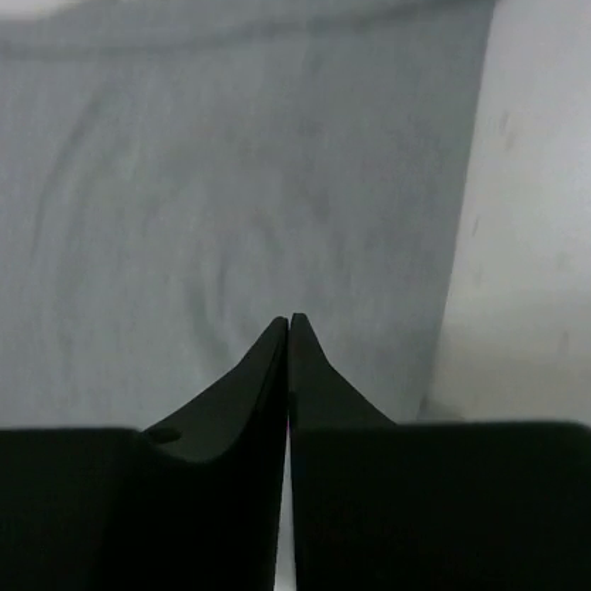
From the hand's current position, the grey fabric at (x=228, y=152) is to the left.
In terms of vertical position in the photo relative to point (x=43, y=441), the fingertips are further up.
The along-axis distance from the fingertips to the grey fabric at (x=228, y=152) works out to 15.1 cm.
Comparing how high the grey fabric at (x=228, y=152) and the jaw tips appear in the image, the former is higher.
